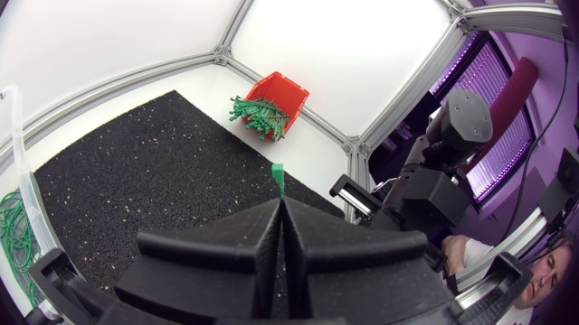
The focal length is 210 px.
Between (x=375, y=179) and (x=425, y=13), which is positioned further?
(x=375, y=179)

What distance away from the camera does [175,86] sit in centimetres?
54.7

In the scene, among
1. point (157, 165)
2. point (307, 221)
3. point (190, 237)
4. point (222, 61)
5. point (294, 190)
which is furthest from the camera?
point (222, 61)

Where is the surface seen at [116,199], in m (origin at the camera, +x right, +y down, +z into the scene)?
(-0.269, 0.085, 0.247)

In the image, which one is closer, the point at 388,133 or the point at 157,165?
the point at 157,165

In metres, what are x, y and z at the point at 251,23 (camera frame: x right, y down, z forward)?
(-0.122, -0.504, 0.723)

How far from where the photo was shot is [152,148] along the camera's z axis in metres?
0.356

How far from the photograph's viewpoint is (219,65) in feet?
2.591

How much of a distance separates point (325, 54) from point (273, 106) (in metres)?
0.283

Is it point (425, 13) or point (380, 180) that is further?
point (380, 180)

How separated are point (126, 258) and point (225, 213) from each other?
0.654 ft

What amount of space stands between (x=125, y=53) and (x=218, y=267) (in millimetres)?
584

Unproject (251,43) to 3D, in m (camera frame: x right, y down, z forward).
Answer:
(-0.124, -0.429, 0.767)

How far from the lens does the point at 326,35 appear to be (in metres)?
0.670

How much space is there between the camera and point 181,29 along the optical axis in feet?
1.688

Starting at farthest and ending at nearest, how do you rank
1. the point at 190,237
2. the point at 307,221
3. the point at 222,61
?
the point at 222,61
the point at 307,221
the point at 190,237

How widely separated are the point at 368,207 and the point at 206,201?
280 millimetres

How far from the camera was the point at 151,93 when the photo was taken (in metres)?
0.473

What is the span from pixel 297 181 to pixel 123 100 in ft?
1.639

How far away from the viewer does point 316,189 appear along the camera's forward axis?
54.9 cm

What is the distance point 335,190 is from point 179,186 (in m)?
0.282

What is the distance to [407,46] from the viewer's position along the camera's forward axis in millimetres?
586

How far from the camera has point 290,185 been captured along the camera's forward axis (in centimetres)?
49.3
